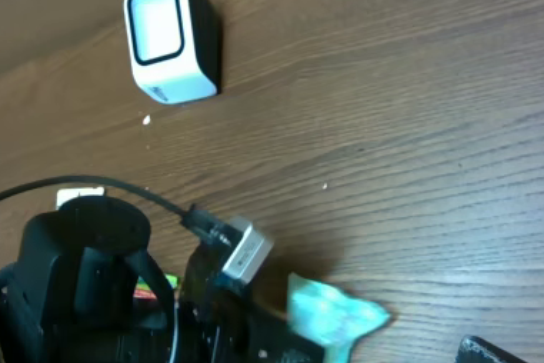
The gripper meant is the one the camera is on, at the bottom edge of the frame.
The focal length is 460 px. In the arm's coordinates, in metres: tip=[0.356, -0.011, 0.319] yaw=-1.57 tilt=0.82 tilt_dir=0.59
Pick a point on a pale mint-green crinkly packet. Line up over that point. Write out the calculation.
Pale mint-green crinkly packet: at (330, 316)
Spot straight below the gripper: (439, 314)
Error right in the image ≈ -0.085 m
Error up in the image ≈ -0.003 m
Image right, in the arm's axes = (cos(yaw), sin(yaw)) = (cos(-1.57), sin(-1.57)) = (0.001, -1.000)
Image up, in the arm's axes = (-sin(yaw), cos(yaw)) = (1.000, 0.001)
Move = error right × image right + error up × image up = -0.085 × (0.001, -1.000) + (-0.003) × (1.000, 0.001) = (-0.003, 0.085) m
Goal = tip + move = (0.356, -0.011) + (-0.003, 0.085) = (0.353, 0.074) m
Distance to move = √((-0.003)² + 0.085²) = 0.085 m
Lined up already (within 0.02 m)? 0.085 ≥ 0.02, so no
